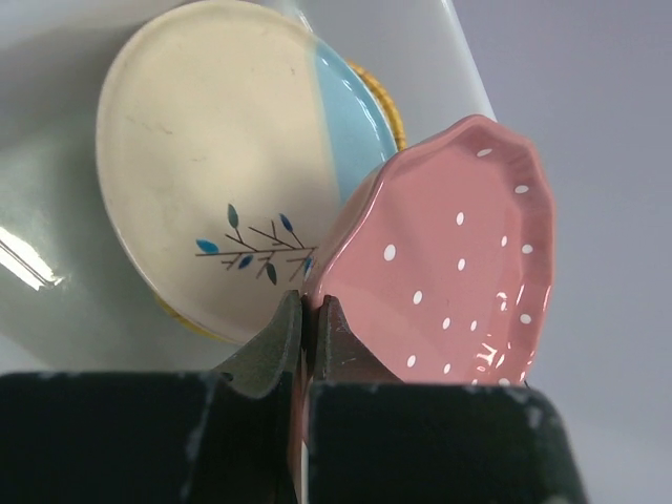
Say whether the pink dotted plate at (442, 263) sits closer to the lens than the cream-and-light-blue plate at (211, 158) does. yes
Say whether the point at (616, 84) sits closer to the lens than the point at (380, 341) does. no
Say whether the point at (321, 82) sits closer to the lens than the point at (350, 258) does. no
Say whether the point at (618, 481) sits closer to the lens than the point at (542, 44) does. no
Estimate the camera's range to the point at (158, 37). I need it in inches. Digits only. 8.1
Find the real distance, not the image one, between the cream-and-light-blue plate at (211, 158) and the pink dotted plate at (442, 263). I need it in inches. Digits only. 5.2
